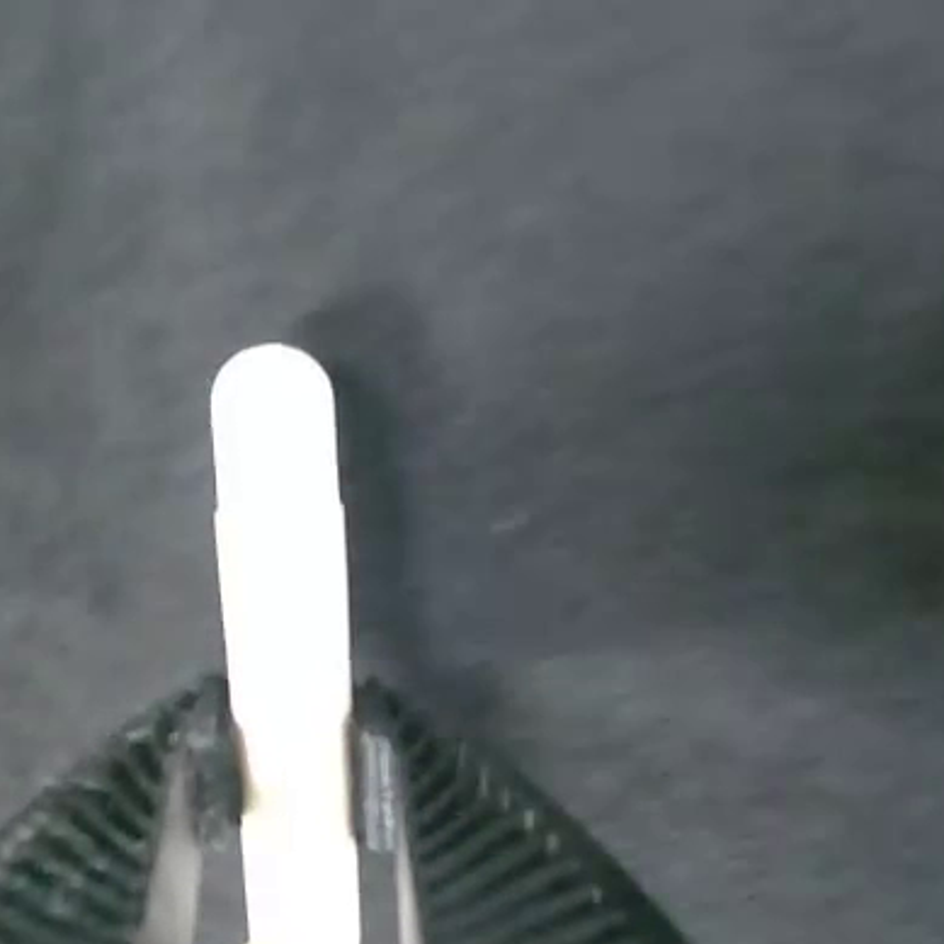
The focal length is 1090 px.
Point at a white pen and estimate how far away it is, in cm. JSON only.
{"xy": [273, 535], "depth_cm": 10.9}
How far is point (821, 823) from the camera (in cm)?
13.8
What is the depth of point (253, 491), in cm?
10.7
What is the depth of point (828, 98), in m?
0.093
